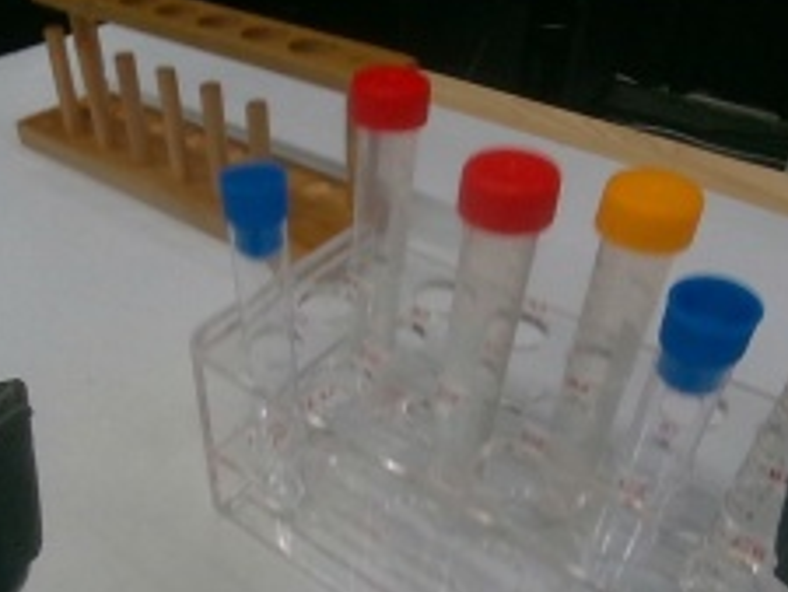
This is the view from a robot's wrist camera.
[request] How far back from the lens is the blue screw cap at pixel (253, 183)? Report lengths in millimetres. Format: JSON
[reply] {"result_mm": 175}
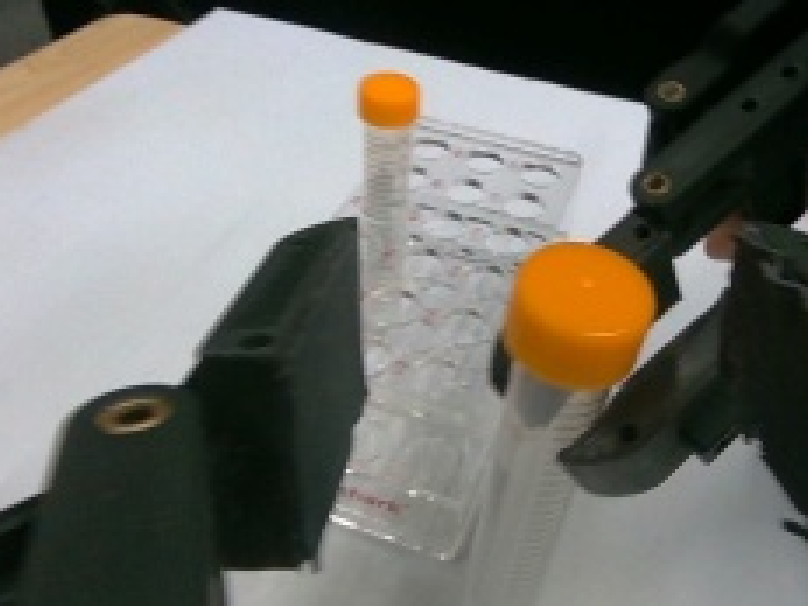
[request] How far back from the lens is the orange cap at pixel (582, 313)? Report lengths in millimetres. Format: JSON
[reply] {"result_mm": 109}
